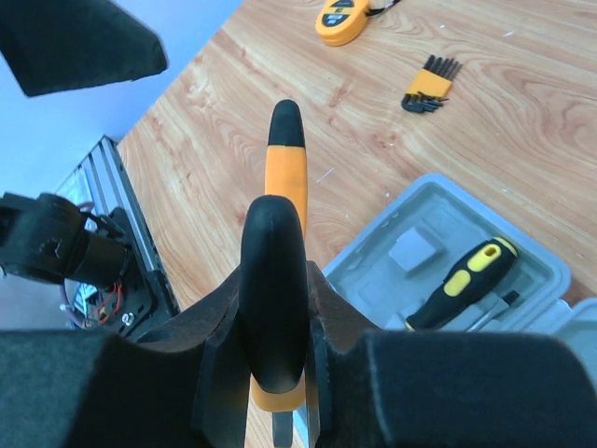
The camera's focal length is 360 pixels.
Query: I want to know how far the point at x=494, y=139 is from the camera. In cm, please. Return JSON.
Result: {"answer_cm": 28.2}
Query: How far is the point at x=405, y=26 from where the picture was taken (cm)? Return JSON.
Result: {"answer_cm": 37.8}
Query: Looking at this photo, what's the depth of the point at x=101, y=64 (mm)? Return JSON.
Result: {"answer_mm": 141}
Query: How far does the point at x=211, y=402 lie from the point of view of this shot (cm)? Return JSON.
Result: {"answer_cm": 7.0}
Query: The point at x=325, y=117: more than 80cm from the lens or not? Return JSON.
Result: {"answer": false}
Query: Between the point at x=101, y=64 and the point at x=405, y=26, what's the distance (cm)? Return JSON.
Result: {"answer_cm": 33.6}
